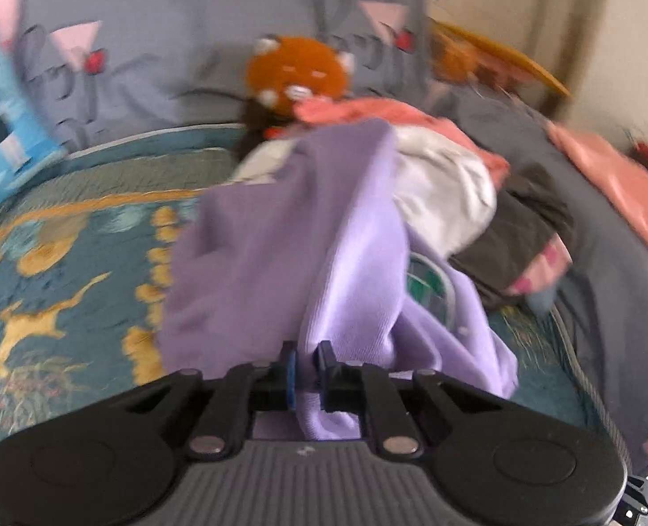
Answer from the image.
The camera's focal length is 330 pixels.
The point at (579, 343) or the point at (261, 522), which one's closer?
The point at (261, 522)

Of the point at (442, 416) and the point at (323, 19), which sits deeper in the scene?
The point at (323, 19)

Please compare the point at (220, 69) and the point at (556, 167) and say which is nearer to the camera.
The point at (556, 167)

